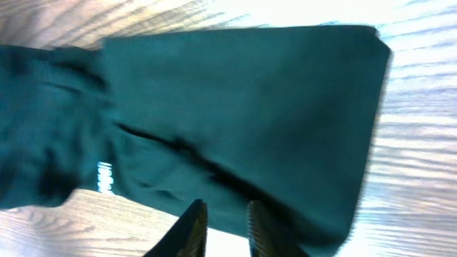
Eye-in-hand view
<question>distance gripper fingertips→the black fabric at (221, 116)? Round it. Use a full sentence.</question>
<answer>The Euclidean distance from the gripper fingertips to the black fabric at (221, 116) is 0.12m.</answer>
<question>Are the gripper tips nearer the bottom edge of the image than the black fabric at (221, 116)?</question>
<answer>Yes.</answer>
